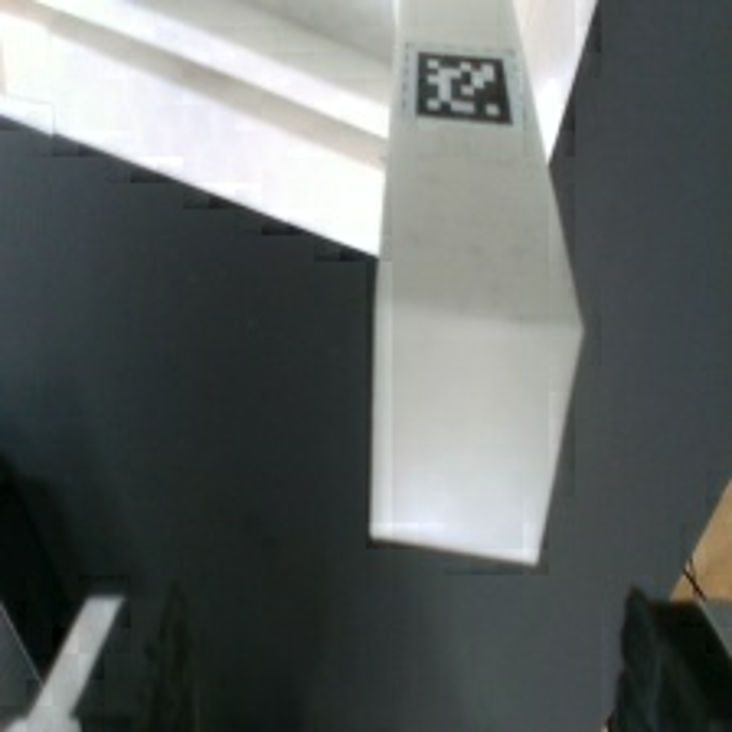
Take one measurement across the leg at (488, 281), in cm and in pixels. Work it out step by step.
Physical span ≈ 3.0 cm
Opposite edges: (378, 280), (570, 283)
Apparent span = √((570 - 378)² + (283 - 280)²) = 192 px
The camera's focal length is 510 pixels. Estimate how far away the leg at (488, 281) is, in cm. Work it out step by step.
Depth = focal length × physical span / apparent span = 510 × 3.0 / 192 = 8.0 cm
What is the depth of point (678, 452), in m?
0.285
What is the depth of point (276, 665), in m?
0.331
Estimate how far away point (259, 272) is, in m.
0.232
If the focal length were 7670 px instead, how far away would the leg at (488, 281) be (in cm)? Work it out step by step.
Depth = focal length × physical span / apparent span = 7670 × 3.0 / 192 = 119.8 cm
